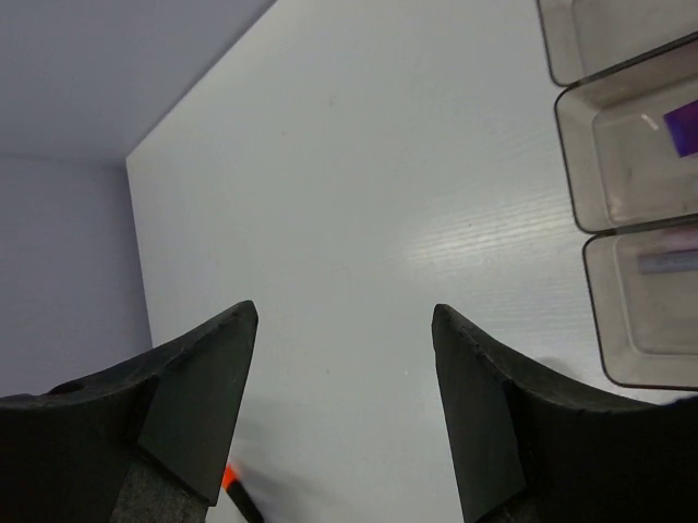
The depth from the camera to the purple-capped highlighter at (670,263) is 24.2 centimeters.
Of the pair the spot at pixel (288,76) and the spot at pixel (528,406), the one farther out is the spot at pixel (288,76).
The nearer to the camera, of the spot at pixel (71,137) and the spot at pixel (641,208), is the spot at pixel (641,208).
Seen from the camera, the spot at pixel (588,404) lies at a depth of 6.3 centimeters.
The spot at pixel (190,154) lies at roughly 64.2 centimeters from the camera.
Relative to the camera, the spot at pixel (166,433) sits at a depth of 8.2 centimeters.
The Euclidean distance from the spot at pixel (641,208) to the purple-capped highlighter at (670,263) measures 3.5 centimeters.
